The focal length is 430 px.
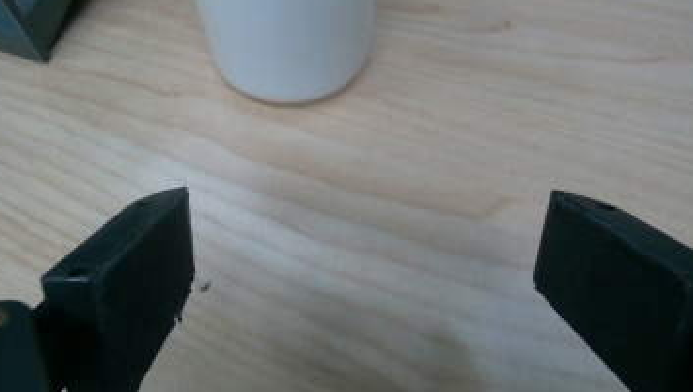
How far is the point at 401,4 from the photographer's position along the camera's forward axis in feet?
0.68

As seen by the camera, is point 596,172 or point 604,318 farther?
point 596,172

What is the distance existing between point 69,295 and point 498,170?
14.1 cm

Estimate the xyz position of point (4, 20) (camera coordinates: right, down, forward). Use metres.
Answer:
(-0.145, -0.075, 0.170)

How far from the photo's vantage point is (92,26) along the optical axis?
0.19 metres

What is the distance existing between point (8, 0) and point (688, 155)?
0.27m

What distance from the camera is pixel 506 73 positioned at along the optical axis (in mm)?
185

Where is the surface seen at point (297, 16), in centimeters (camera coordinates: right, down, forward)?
(-1.5, -5.6, 13.0)

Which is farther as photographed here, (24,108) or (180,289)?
(24,108)

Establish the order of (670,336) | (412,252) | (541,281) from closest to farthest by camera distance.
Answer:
(670,336) → (541,281) → (412,252)

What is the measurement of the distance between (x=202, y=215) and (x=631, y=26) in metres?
0.21

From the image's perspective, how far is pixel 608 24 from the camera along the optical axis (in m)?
0.20

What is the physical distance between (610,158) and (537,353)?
0.271 ft

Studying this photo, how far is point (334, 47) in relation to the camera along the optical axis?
146 mm

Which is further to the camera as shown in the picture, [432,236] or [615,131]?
[615,131]

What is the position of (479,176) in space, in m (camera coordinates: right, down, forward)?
(0.048, -0.007, 0.157)

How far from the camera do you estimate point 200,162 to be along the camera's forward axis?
15.5 cm

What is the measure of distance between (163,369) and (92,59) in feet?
0.46

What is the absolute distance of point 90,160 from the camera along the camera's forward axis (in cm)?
15.3

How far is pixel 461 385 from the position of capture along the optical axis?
0.397 ft

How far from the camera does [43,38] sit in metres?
0.17

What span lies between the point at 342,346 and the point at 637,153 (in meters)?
0.13

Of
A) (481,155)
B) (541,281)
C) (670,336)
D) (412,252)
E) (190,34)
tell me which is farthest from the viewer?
(190,34)
